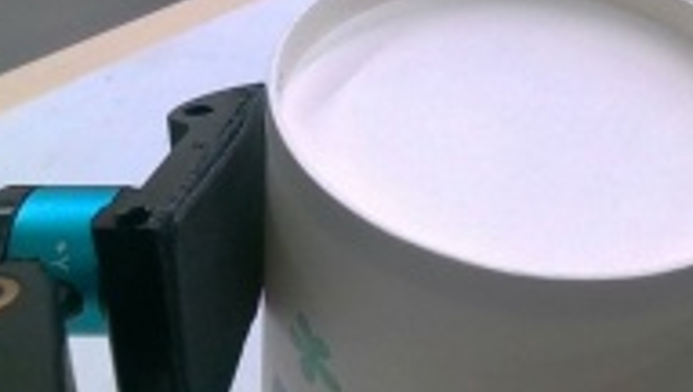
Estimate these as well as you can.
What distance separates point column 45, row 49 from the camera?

Approx. 1.900 metres.

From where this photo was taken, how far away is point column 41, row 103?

Approx. 0.468 metres.

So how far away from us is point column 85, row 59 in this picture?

Approx. 0.547 metres.

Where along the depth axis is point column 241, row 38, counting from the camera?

Approx. 0.546 metres.

